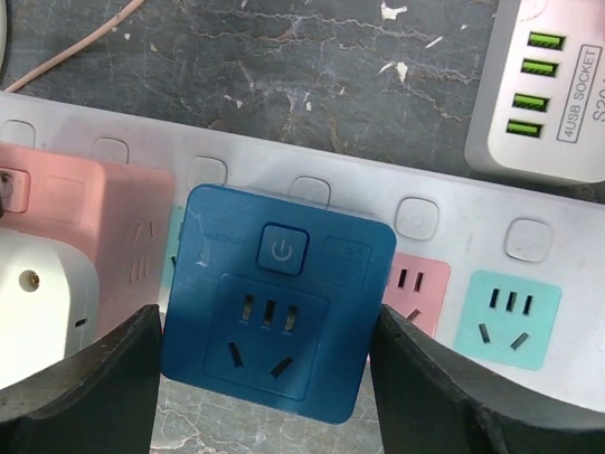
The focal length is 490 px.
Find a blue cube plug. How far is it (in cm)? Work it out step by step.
Location: (283, 261)
Edge pixels: (175, 276), (373, 327)
Span in pixels = √((373 - 175)² + (327 - 276)²) = 204 px
Physical span ≈ 5.7 cm
Depth = focal length · physical span / span in pixels = 490 · 5.7 / 204 = 13.7 cm
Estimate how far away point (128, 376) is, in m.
0.108
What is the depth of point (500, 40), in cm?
18.5
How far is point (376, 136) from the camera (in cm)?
21.3
